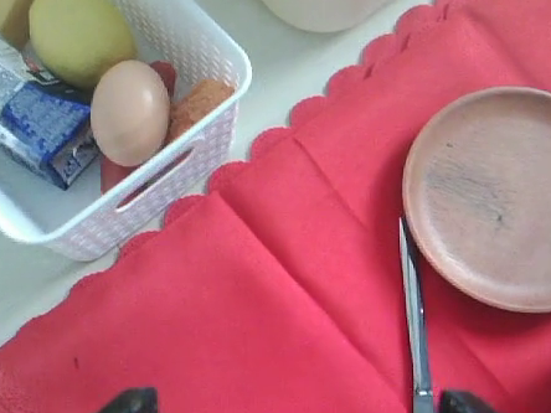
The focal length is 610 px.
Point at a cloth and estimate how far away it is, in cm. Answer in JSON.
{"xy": [256, 309], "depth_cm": 36.6}
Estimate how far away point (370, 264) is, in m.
0.379
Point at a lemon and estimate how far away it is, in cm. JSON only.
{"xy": [82, 37], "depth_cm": 34.6}
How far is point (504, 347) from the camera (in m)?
0.373
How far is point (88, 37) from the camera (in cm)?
34.6
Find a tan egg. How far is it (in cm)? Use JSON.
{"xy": [129, 117], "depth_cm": 32.2}
